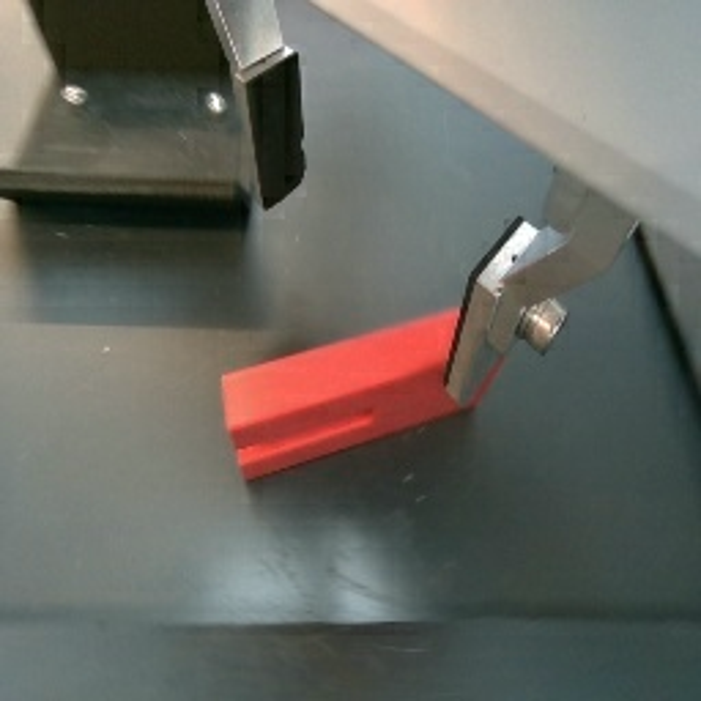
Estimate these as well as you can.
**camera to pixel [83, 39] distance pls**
0.231 m

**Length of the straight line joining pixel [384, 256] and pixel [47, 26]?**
0.203 m

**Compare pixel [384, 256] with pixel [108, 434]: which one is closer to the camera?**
Pixel [108, 434]

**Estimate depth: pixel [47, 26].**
0.227 m

